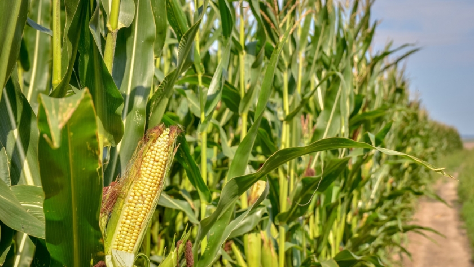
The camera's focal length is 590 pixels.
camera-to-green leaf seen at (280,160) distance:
86.4 centimetres.
